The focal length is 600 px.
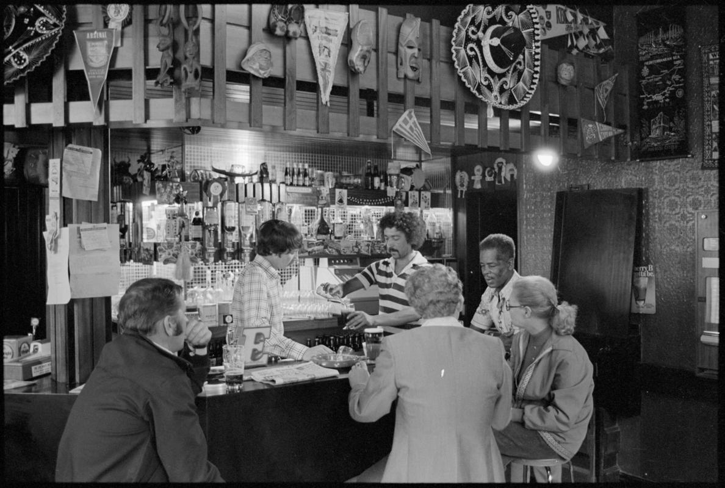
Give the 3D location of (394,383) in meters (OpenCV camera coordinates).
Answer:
(0.13, 0.58, 2.49)

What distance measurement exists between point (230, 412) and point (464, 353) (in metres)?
1.18

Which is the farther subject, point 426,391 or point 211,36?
point 211,36

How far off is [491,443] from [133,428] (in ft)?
4.79

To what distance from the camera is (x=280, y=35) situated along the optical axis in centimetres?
365

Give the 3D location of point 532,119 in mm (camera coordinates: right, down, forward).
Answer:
(1459, -1066, 5156)

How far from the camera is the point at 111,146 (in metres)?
6.25

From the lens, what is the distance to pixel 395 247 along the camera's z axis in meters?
4.54

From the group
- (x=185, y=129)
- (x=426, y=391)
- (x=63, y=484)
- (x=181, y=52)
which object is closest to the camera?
(x=63, y=484)

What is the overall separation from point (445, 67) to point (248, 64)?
4.97 feet

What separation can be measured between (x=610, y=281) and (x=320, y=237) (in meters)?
2.96

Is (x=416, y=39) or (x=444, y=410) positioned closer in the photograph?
(x=444, y=410)

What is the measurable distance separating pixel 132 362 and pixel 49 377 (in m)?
1.75

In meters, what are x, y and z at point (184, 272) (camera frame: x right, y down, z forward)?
(-1.69, 0.27, 5.70)

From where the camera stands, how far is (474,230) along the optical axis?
7.49 metres

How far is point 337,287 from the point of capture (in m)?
4.80

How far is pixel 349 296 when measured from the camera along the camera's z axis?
21.7ft

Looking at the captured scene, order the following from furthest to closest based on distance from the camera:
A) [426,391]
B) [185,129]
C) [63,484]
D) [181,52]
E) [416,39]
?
[185,129] → [416,39] → [181,52] → [426,391] → [63,484]

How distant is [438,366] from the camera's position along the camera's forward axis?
2.42 m

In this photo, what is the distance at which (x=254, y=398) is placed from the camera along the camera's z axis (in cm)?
293

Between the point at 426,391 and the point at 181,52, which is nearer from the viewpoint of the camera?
the point at 426,391

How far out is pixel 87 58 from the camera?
3.28 m

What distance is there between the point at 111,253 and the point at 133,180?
9.56 feet
